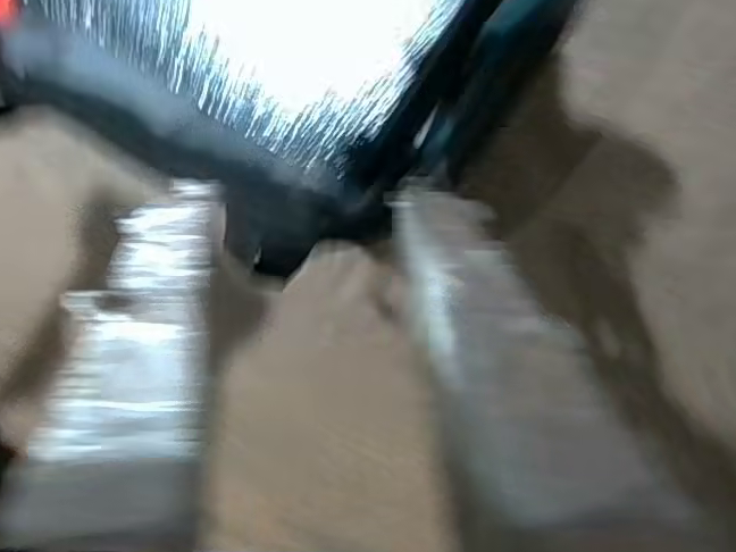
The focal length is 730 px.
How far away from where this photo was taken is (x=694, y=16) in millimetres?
409

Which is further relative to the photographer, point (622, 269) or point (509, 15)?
point (622, 269)

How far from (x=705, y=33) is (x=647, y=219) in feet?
0.338

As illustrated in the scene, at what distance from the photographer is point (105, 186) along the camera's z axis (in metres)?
0.451

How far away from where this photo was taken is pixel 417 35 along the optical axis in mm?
270

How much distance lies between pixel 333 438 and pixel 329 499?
1.85 inches

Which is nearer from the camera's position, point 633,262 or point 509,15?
point 509,15

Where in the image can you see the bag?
(156, 125)

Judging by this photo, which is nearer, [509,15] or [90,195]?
[509,15]

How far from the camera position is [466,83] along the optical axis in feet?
0.900

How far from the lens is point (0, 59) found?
26.5 centimetres

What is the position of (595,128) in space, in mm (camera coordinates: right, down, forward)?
(124, -82, 432)

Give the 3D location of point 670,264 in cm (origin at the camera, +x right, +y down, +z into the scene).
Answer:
(17.1, -0.7, 45.8)

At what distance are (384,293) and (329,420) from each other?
96 mm

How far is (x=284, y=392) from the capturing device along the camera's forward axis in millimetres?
492

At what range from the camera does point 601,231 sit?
45.3cm

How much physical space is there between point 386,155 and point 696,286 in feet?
0.839

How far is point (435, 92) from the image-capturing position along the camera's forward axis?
276 mm
